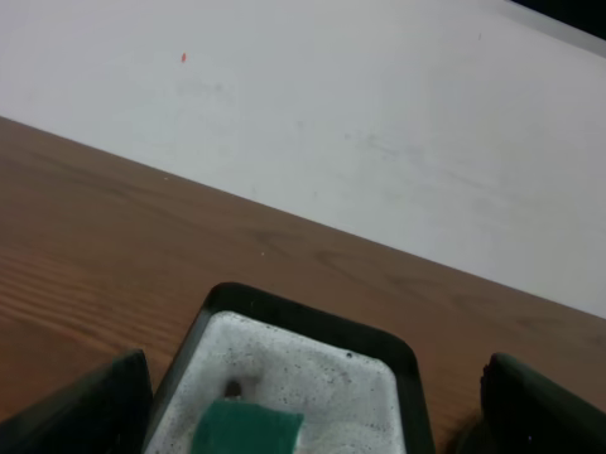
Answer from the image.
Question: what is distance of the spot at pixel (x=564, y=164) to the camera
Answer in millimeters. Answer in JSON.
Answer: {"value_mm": 569}

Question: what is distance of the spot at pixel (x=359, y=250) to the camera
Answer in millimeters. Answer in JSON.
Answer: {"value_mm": 589}

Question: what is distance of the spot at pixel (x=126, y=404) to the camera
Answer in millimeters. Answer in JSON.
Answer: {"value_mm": 85}

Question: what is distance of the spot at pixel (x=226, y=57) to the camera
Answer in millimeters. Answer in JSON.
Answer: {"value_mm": 523}

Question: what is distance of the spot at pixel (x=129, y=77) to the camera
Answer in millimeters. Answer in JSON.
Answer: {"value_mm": 540}

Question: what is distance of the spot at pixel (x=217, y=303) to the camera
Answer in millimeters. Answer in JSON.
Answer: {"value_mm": 354}

